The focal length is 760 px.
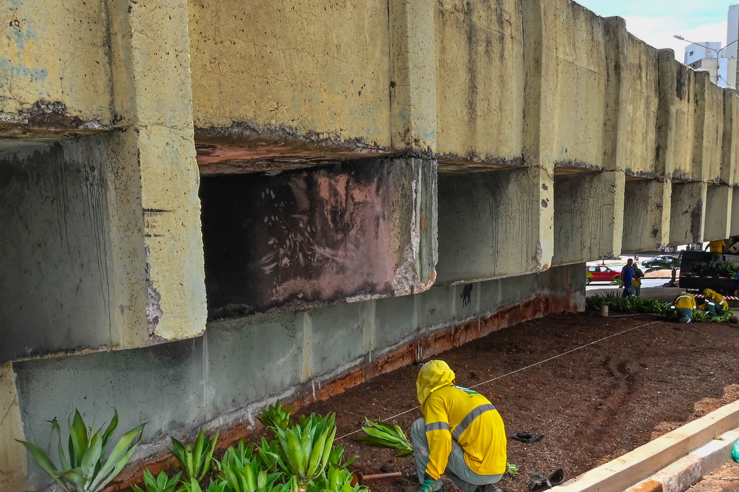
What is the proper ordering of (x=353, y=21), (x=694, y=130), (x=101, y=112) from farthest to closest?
(x=694, y=130) > (x=353, y=21) > (x=101, y=112)

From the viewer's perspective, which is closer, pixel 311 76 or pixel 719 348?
pixel 311 76

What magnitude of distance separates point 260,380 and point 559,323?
292 inches

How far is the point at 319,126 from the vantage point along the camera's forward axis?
4513mm

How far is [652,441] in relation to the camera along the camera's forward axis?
7.15 metres

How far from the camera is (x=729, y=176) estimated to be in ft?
41.4

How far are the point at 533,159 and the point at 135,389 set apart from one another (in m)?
3.89

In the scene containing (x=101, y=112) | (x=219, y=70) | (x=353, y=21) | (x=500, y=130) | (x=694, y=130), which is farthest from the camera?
(x=694, y=130)

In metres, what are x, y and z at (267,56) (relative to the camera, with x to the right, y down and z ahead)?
(-0.55, -0.98, 4.19)

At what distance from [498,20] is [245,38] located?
3.01 meters

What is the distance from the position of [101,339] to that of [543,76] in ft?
15.5

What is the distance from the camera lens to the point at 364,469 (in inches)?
226

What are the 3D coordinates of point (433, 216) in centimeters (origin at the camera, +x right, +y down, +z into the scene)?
(43, -18, 539)

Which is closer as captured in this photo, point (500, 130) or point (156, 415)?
point (156, 415)

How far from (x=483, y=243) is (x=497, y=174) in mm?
627

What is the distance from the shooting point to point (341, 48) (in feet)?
15.4

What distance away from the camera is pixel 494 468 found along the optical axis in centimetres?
516

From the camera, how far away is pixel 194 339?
5.95 m

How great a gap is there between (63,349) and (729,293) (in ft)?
69.9

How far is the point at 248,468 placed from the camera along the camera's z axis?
177 inches

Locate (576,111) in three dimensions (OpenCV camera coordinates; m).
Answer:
(1.99, -1.26, 7.77)

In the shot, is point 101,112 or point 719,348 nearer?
point 101,112

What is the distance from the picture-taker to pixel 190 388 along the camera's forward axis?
574cm
